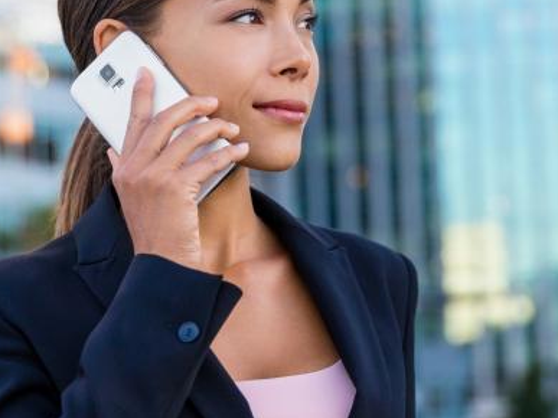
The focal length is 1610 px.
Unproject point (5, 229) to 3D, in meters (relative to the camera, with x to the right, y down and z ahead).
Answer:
(-10.08, 0.77, 60.12)

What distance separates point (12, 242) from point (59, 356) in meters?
58.9

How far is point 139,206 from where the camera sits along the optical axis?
6.80 ft

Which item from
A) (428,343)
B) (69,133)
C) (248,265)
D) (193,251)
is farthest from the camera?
(428,343)

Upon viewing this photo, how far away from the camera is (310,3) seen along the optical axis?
2378 millimetres

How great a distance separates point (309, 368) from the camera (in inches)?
92.9

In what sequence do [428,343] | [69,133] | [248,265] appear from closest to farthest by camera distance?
[248,265] < [69,133] < [428,343]

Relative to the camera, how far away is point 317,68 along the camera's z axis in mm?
2402

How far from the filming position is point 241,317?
2.36 m

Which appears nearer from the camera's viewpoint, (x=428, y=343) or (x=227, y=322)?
(x=227, y=322)

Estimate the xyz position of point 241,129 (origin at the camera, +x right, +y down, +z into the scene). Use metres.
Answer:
(-0.05, -0.11, 2.27)

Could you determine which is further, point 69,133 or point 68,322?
point 69,133

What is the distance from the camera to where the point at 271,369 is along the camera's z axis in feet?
7.67

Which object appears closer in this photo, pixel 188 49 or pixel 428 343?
pixel 188 49

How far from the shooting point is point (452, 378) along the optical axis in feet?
246

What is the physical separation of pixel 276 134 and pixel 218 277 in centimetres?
30

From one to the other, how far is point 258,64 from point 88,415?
0.58 m

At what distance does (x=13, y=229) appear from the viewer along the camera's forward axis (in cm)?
6038

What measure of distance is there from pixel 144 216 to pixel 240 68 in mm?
297

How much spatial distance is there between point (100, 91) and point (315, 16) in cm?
40

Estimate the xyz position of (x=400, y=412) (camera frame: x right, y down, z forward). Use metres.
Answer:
(0.18, 0.30, 2.37)

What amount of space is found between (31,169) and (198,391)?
194 ft

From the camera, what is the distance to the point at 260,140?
7.39 ft
